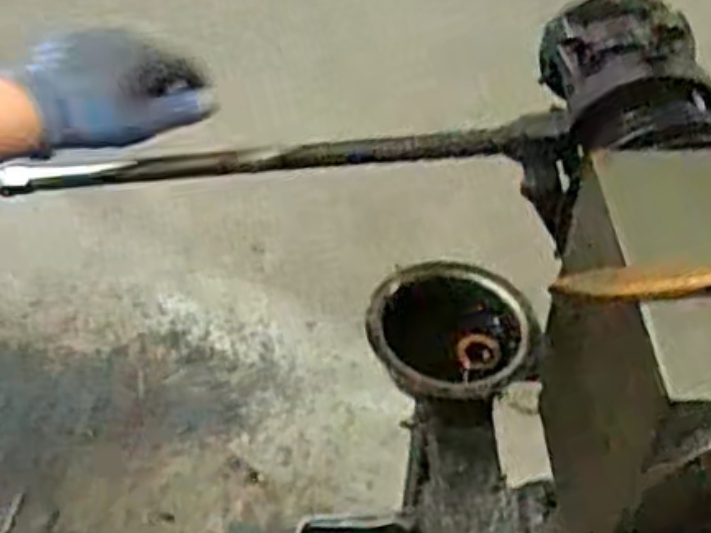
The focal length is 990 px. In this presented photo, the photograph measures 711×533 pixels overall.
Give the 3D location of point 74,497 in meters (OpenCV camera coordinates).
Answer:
(-0.435, 0.359, 1.558)

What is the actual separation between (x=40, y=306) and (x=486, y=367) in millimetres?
1239

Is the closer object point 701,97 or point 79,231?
point 701,97

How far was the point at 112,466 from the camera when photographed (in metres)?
1.593

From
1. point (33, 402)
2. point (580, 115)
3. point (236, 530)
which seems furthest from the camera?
point (33, 402)

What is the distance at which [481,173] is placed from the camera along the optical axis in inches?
67.89

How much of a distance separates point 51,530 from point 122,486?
0.120m

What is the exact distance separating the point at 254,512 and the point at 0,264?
0.671 m

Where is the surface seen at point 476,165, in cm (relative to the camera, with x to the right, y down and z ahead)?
(21.1, -17.7, 171.6)

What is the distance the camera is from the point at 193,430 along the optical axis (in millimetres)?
1641

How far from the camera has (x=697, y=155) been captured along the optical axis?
0.544 metres

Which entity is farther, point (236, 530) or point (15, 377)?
point (15, 377)

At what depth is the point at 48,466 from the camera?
159.6cm

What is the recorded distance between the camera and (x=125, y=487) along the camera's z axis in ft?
5.133

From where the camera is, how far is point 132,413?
166.9 cm

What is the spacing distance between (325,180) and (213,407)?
1.417 feet

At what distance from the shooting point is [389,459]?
1.622 metres

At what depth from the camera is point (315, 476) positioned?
159.7 cm

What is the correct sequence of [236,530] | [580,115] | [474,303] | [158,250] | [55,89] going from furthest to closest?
[158,250] > [236,530] > [474,303] > [580,115] > [55,89]

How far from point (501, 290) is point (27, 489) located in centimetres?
105.4

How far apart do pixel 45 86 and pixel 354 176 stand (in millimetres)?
1161

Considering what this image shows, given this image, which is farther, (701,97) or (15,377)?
(15,377)

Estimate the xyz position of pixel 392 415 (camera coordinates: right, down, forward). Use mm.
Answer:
(63, 253, 1681)
